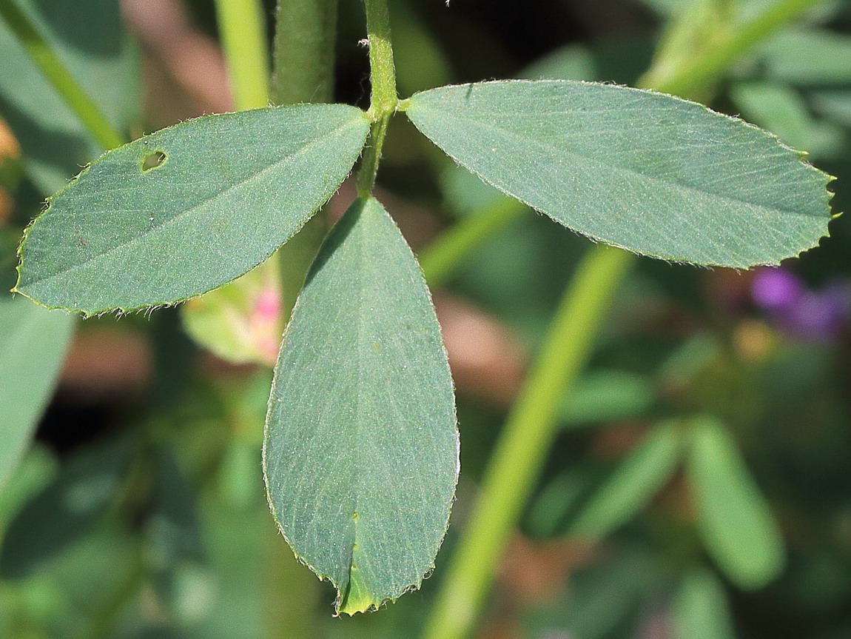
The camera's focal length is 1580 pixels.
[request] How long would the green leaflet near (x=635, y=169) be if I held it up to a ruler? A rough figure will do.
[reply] 24 mm.
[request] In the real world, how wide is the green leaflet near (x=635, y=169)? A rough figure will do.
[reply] 9 mm.
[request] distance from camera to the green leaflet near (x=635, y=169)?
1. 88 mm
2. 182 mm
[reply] 1
